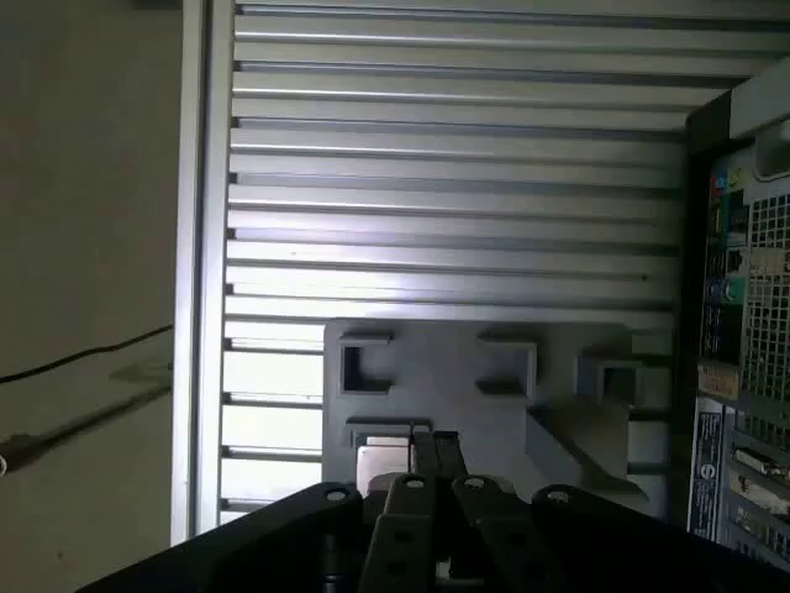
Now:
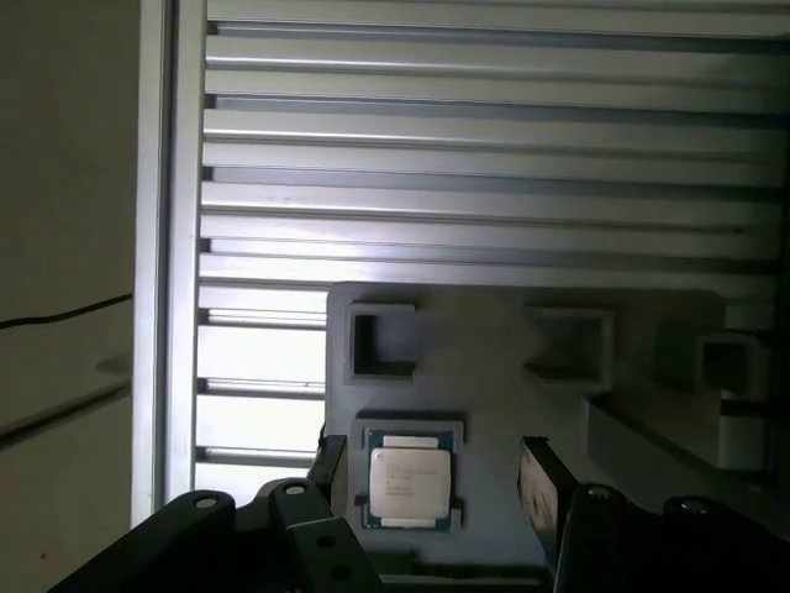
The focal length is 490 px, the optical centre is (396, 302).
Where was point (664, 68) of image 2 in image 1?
[586, 152]
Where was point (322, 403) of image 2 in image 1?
[320, 411]
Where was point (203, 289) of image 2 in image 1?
[227, 323]
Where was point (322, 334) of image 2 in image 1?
[320, 357]
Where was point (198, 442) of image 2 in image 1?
[223, 442]
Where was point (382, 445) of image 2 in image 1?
[366, 444]
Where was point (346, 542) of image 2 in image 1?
on the gripper
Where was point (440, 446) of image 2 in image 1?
[410, 444]
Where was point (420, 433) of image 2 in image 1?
[395, 434]
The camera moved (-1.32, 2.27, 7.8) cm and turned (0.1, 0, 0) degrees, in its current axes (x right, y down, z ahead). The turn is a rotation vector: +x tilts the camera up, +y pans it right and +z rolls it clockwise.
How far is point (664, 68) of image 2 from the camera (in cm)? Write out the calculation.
In image 1: (586, 152)
Lens distortion: small
Without the rotation = (586, 152) rotated by (-0.1, 0, 0) degrees = (586, 153)
Disparity in y = 153 − 68 = 85 px
Pixels from centre = 153 − 302 = -149 px
Depth = (focal length × move down − pixels from centre × move ahead) / disparity = (490 × 2.27 − (-149) × 7.8) / 85 = (1112.3 − (-1162.2)) / 85 = 2274.5 / 85 = 26.8 cm
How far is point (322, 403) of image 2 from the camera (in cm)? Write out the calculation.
In image 1: (320, 411)
Lens distortion: small
Without the rotation = (320, 411) rotated by (-0.1, 0, 0) degrees = (320, 412)
Disparity in y = 412 − 403 = 9 px, too small to triangulate
Depth by eye ≈ 27.5 cm
